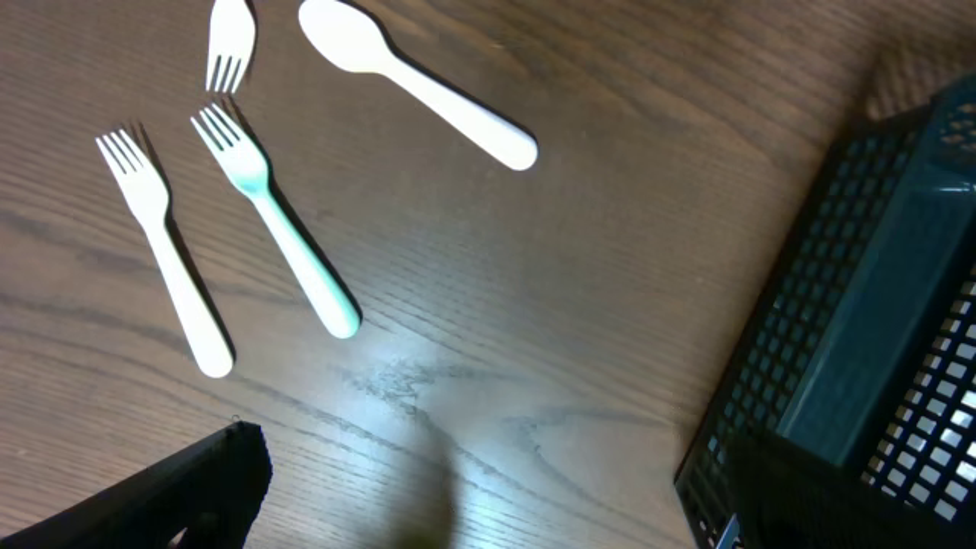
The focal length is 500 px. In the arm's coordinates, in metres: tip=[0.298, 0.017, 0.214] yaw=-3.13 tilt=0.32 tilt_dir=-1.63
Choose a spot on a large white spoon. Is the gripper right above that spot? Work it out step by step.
Large white spoon: at (343, 32)
Where the gripper would land: (480, 280)
Gap right in the picture ≈ -0.082 m
Gap up in the picture ≈ 0.149 m
Picture right, in the arm's axes = (cos(yaw), sin(yaw)) = (cos(-3.13), sin(-3.13)) = (-1.000, -0.012)
Picture up, in the arm's axes = (-sin(yaw), cos(yaw)) = (0.012, -1.000)
Move = gap right * picture right + gap up * picture up = -0.082 * (-1.000, -0.012) + 0.149 * (0.012, -1.000) = (0.084, -0.148) m
Goal = tip + move = (0.298, 0.017) + (0.084, -0.148) = (0.382, -0.131) m
Distance to move = sqrt(0.084^2 + (-0.148)^2) = 0.170 m
Lined up (within 0.02 m)? 0.170 >= 0.02, so no
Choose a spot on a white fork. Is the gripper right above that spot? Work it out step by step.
White fork: at (133, 170)
Where the gripper would land: (480, 280)
Gap right in the picture ≈ -0.217 m
Gap up in the picture ≈ 0.069 m
Picture right, in the arm's axes = (cos(yaw), sin(yaw)) = (cos(-3.13), sin(-3.13)) = (-1.000, -0.012)
Picture up, in the arm's axes = (-sin(yaw), cos(yaw)) = (0.012, -1.000)
Move = gap right * picture right + gap up * picture up = -0.217 * (-1.000, -0.012) + 0.069 * (0.012, -1.000) = (0.218, -0.066) m
Goal = tip + move = (0.298, 0.017) + (0.218, -0.066) = (0.516, -0.049) m
Distance to move = sqrt(0.218^2 + (-0.066)^2) = 0.228 m
Lined up (within 0.02 m)? 0.228 >= 0.02, so no
